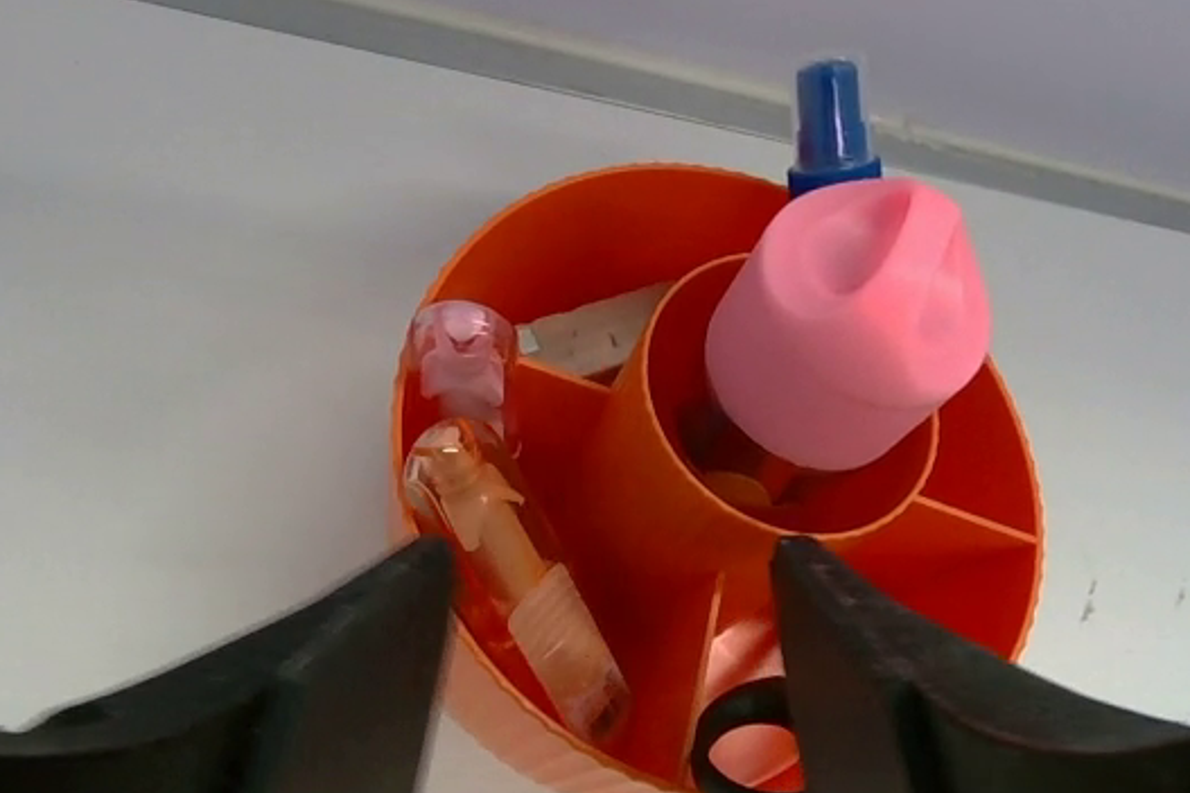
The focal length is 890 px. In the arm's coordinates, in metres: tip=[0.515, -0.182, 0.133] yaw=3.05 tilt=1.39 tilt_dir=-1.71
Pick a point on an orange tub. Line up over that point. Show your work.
Orange tub: pixel (940, 520)
Spot straight below the gripper: (569, 607)
Gap right in the image ≈ 0.080 m
Gap up in the image ≈ 0.023 m
Image right, in the arm's axes = (cos(yaw), sin(yaw)) = (cos(3.05), sin(3.05)) = (-0.996, 0.091)
Image up, in the arm's axes = (-sin(yaw), cos(yaw)) = (-0.091, -0.996)
Move = gap right × image right + gap up × image up = 0.080 × (-0.996, 0.091) + 0.023 × (-0.091, -0.996) = (-0.082, -0.016) m
Target = tip + move = (0.515, -0.182) + (-0.082, -0.016) = (0.433, -0.198) m
Distance to move = √((-0.082)² + (-0.016)²) = 0.084 m
Already lined up (within 0.02 m)? 0.084 ≥ 0.02, so no
